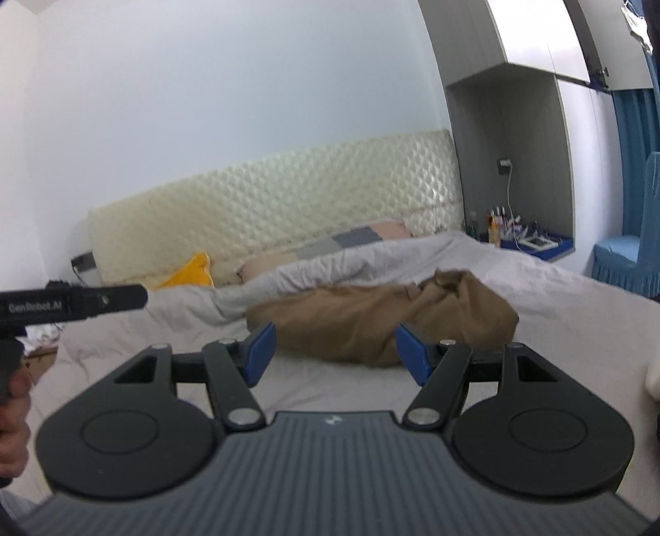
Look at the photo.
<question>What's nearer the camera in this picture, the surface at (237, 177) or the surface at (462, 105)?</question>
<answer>the surface at (237, 177)</answer>
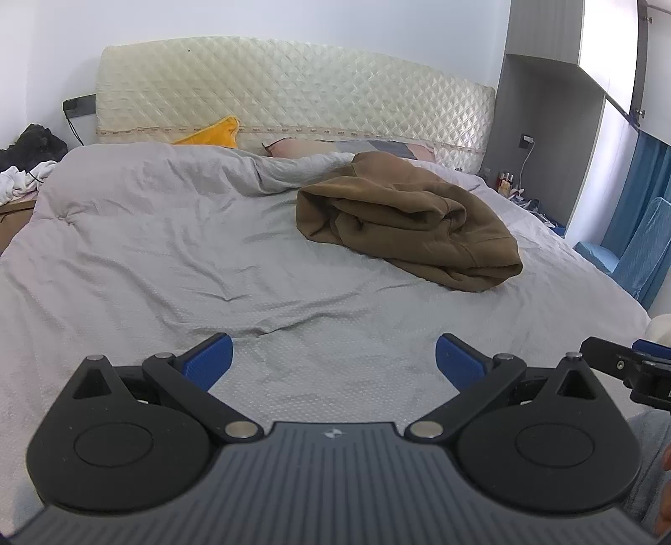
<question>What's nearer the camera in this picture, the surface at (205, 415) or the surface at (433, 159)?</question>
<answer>the surface at (205, 415)</answer>
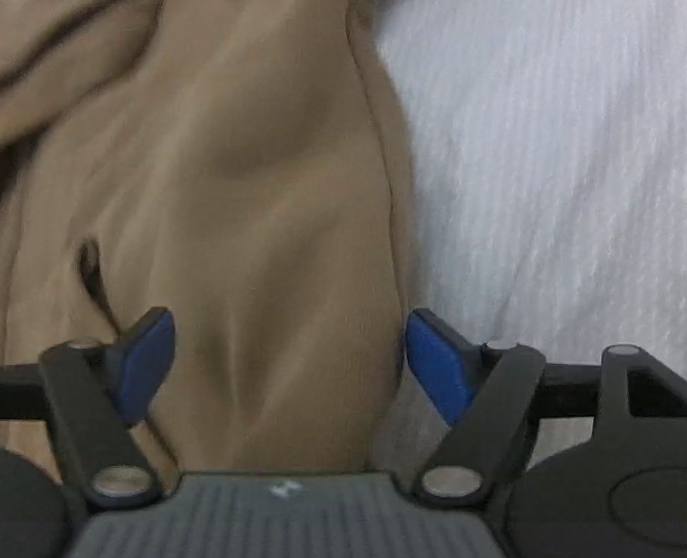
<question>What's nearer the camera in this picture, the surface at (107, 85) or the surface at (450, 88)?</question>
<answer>the surface at (450, 88)</answer>
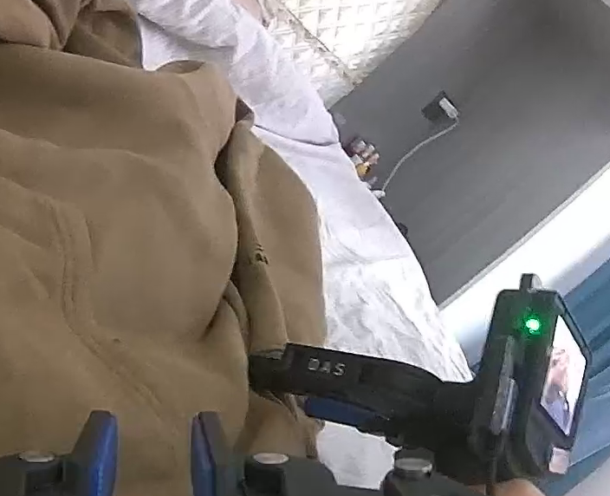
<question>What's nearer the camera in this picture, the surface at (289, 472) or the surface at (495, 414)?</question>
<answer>the surface at (289, 472)</answer>
